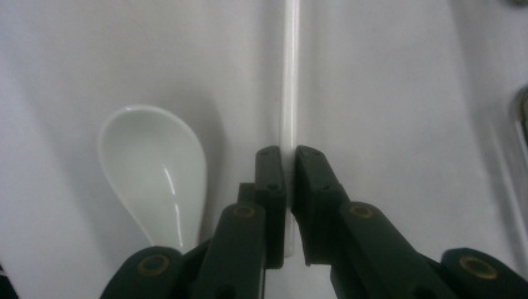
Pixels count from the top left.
need width of the white ceramic spoon
I need it in millimetres. Format: JSON
Answer:
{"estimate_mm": 56}
